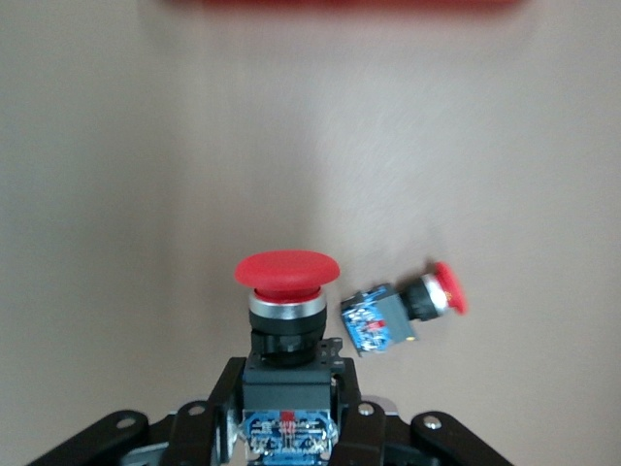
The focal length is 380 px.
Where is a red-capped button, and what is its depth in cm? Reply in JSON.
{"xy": [444, 276], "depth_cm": 23.8}
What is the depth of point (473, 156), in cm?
25.4
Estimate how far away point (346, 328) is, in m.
0.250
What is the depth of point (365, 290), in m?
0.267
